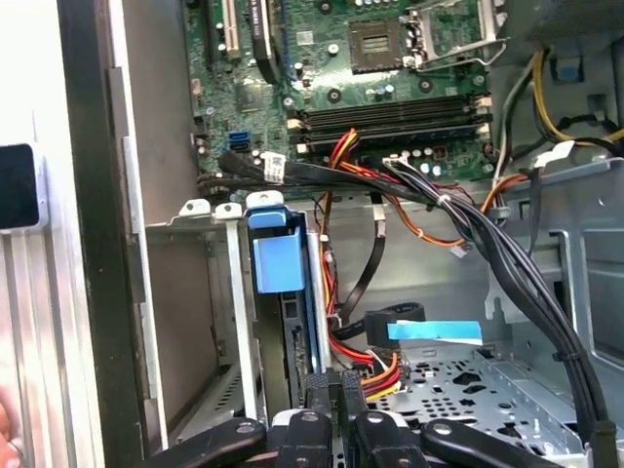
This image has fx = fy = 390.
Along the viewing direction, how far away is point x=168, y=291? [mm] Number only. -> 250
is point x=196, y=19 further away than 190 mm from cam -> Yep
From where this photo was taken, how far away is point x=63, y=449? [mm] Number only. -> 357
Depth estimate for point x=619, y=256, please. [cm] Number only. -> 18.7
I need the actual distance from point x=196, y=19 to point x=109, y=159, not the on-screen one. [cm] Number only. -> 21.7
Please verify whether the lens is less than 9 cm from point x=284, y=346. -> Nope
